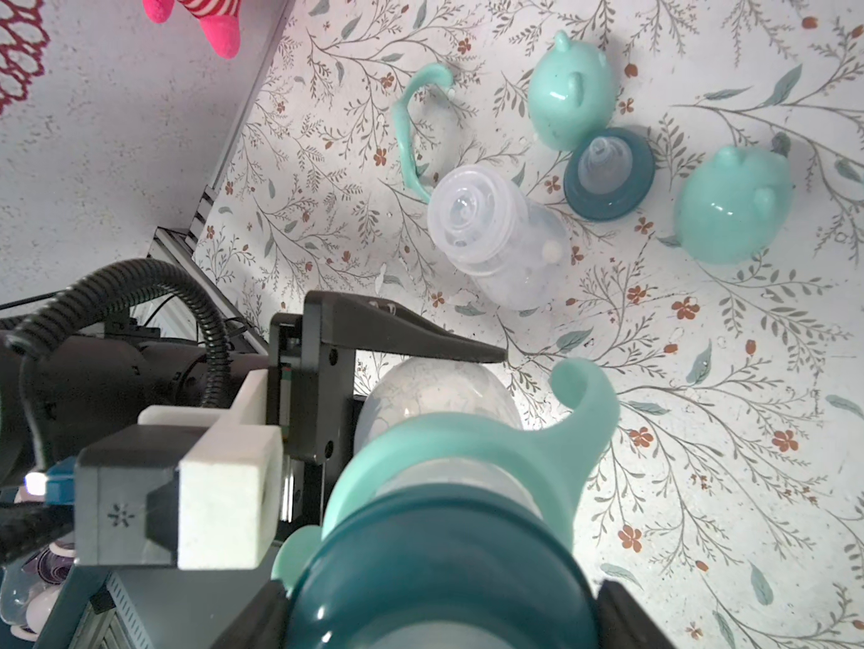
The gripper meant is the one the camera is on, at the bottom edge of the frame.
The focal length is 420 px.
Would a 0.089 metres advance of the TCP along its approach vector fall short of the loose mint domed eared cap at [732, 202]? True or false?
True
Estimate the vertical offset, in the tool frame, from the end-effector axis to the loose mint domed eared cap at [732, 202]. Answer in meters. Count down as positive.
-0.057
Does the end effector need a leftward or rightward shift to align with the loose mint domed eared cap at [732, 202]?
right
